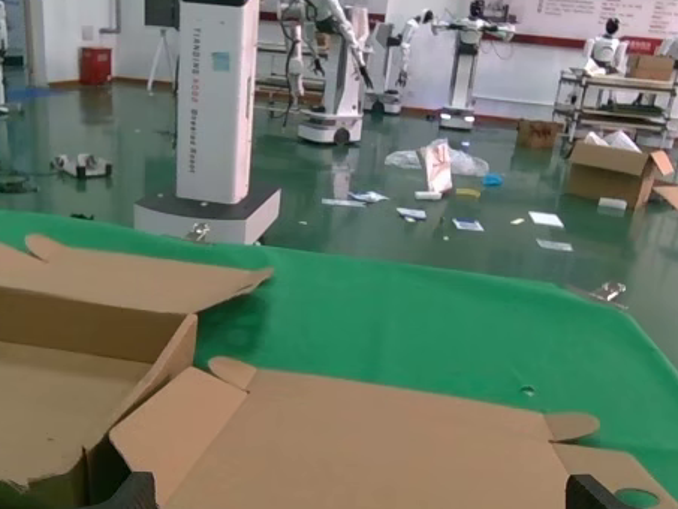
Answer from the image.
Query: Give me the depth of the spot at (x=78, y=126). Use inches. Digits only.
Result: 211.0
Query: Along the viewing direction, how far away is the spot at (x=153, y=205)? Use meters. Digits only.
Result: 2.528
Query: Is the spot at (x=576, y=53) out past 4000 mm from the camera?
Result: yes
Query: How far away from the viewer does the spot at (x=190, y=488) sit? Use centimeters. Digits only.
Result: 31.2
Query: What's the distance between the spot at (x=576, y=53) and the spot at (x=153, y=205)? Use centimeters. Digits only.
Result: 564.5
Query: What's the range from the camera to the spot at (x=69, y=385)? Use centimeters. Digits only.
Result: 46.1
